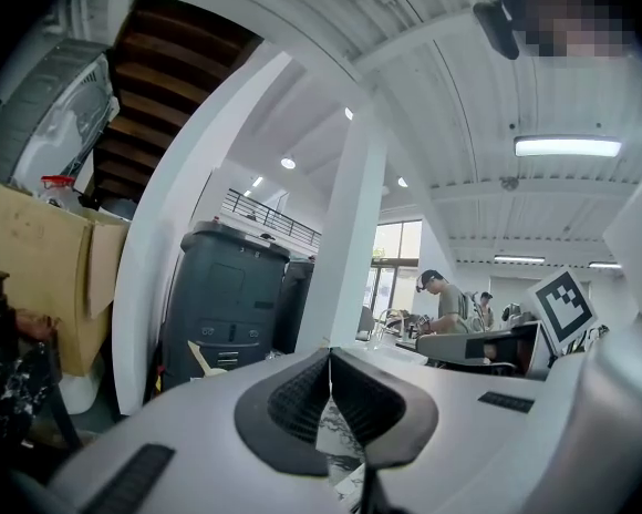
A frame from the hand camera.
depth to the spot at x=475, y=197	1679 mm
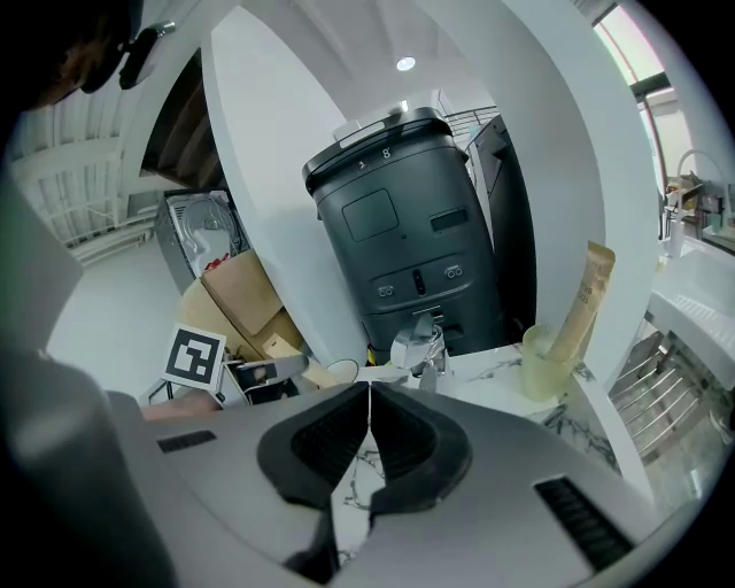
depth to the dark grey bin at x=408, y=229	489 mm
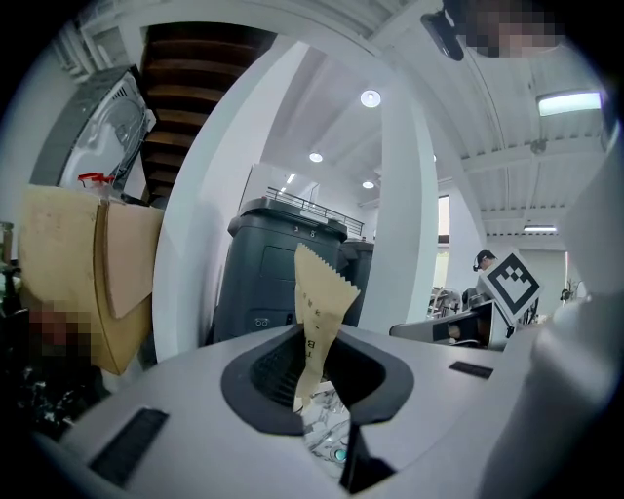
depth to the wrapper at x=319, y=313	89 mm
